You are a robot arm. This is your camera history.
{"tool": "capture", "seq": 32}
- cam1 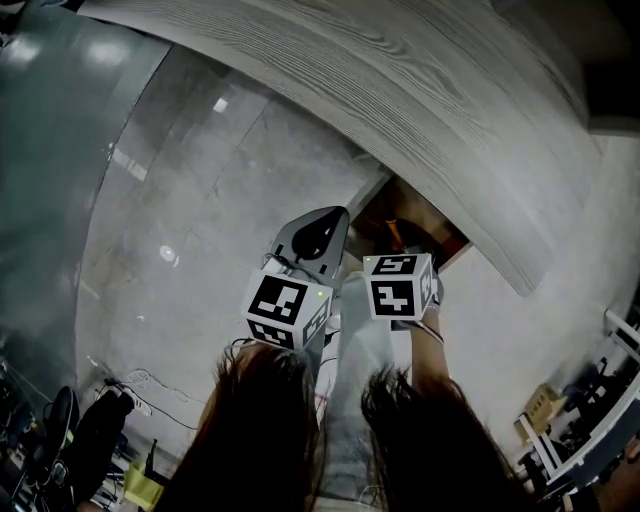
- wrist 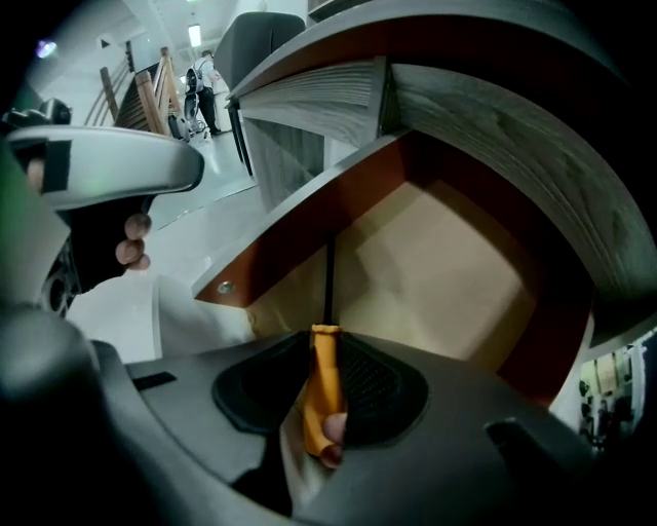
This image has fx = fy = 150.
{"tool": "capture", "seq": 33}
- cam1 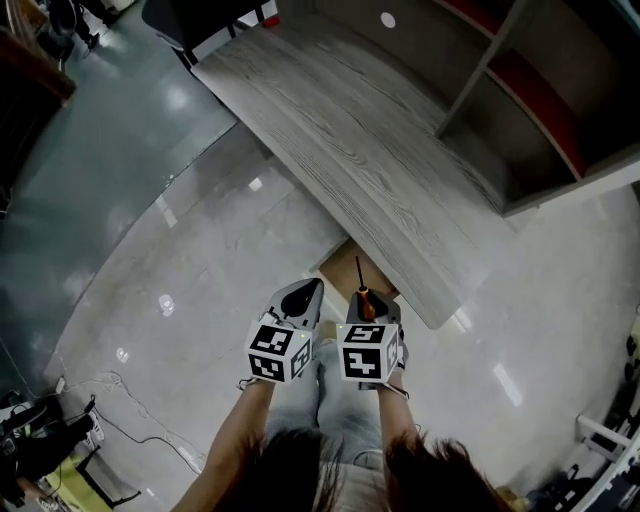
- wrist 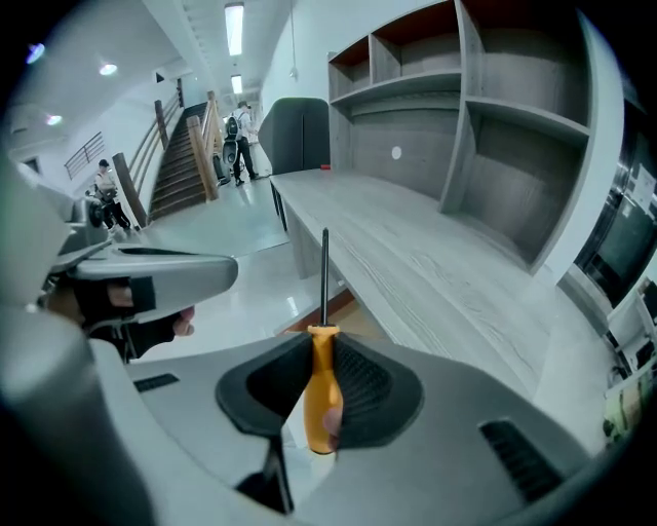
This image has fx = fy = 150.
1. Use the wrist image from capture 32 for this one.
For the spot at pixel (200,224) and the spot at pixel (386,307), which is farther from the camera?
The spot at pixel (200,224).
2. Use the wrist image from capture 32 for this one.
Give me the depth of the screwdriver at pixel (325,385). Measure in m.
0.091 m.
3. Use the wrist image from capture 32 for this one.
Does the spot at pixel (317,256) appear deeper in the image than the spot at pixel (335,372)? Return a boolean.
True
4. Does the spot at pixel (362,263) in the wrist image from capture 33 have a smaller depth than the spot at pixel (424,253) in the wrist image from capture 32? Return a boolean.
False
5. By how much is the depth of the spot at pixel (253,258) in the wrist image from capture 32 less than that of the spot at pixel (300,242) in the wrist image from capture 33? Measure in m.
0.815 m.
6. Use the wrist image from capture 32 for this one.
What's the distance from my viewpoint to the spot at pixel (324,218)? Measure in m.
0.111 m.
